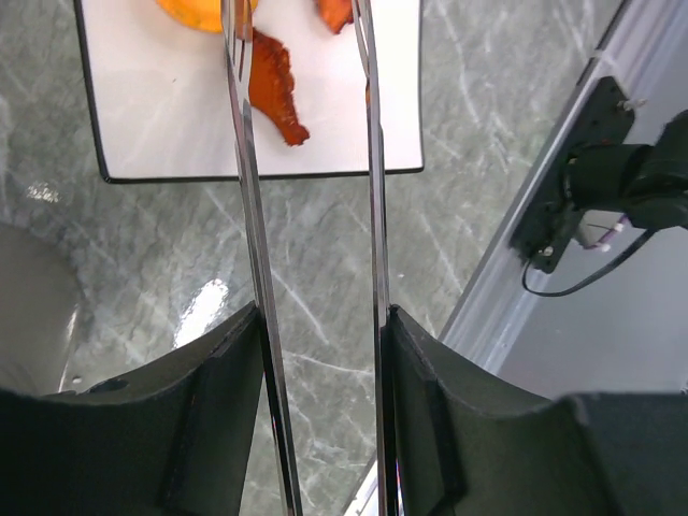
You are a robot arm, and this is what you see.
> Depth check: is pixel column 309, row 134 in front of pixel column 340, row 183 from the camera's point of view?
yes
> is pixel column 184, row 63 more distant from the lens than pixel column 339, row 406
no
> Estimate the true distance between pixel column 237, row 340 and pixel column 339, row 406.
27.6 centimeters
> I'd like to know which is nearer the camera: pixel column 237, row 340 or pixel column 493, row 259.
pixel column 237, row 340
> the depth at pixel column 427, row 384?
7.9 centimeters
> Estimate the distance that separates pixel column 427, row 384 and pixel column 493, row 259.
35.2 centimeters
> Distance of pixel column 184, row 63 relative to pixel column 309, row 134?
8.2 centimeters
